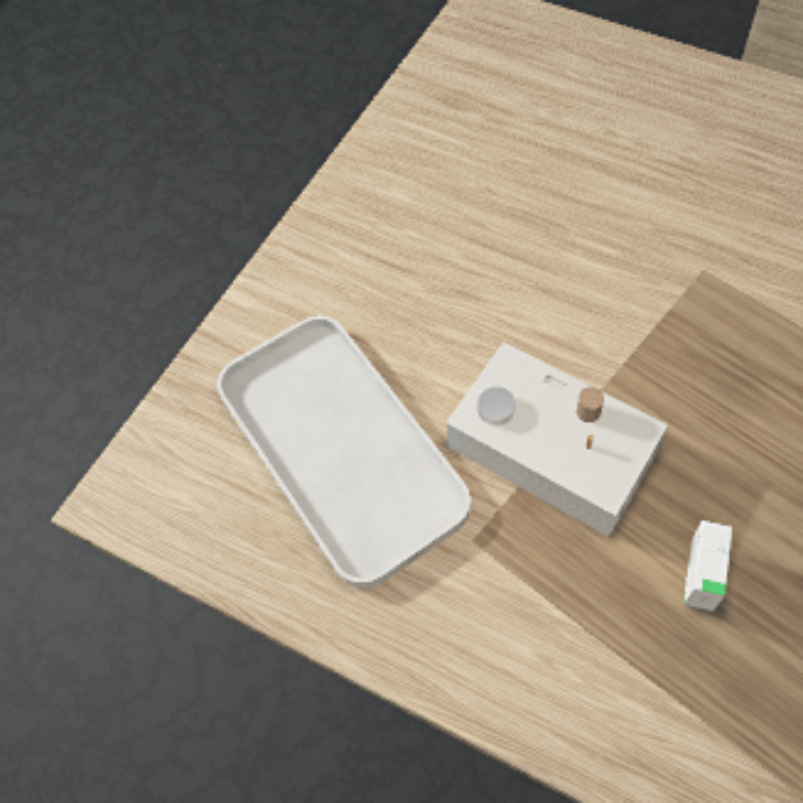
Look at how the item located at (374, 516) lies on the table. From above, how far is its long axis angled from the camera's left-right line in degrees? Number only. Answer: 56
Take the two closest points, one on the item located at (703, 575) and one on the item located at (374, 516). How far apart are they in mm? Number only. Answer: 216
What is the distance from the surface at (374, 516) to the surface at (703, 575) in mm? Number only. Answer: 317
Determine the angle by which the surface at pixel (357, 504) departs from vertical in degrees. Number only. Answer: 90
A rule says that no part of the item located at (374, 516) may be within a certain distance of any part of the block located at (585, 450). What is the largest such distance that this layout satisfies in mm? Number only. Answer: 14
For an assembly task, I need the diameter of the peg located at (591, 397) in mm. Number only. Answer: 24
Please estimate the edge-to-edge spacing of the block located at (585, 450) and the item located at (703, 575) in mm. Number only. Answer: 69
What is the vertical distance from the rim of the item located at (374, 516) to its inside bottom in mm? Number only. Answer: 16
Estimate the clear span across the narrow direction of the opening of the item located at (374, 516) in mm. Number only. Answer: 141
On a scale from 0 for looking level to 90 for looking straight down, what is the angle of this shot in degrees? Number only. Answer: 61
